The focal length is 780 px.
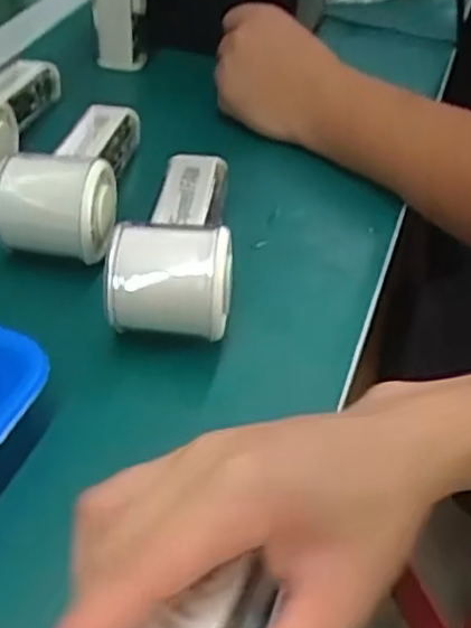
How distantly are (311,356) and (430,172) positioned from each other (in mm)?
149

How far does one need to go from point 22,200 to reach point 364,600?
0.933 feet

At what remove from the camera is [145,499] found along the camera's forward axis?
243 millimetres

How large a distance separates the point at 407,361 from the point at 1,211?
0.440 m

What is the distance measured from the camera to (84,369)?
0.387 m

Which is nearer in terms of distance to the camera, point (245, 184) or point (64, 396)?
point (64, 396)

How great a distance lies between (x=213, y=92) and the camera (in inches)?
22.73

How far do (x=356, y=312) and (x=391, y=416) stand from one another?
0.167 meters

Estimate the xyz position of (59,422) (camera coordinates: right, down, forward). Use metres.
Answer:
(-0.084, 0.052, 0.368)

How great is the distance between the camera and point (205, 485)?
23.1 cm

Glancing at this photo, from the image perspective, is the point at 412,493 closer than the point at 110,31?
Yes

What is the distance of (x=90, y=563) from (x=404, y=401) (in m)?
0.126

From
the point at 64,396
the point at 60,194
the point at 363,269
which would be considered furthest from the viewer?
the point at 363,269

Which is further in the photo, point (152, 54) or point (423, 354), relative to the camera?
point (423, 354)

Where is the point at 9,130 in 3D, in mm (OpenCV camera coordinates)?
(-142, -115, 488)

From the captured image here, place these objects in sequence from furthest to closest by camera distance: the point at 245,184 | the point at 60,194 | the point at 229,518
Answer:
the point at 245,184 → the point at 60,194 → the point at 229,518

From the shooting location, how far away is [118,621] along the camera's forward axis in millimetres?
214

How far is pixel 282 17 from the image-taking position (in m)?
0.544

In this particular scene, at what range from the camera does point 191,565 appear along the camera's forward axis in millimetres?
218

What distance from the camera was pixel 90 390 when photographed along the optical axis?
0.380 meters

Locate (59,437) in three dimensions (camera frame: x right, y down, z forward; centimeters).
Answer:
(-8.3, 5.8, 36.4)

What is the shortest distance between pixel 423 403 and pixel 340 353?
0.131 metres

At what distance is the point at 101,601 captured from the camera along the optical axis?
0.215 metres
